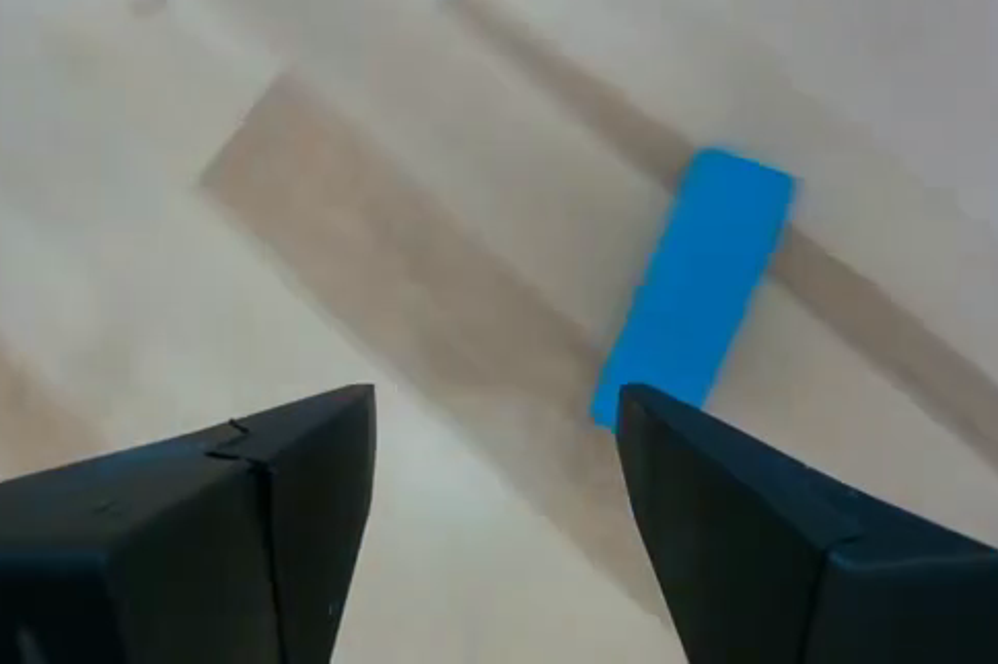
Tell me how much farther the gripper must advance to line up with the small solid blue block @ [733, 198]. Roughly is fine. Answer: about 0.07 m
left/right distance from the fingertips to the small solid blue block
Roughly is fine. Answer: right 0.06 m
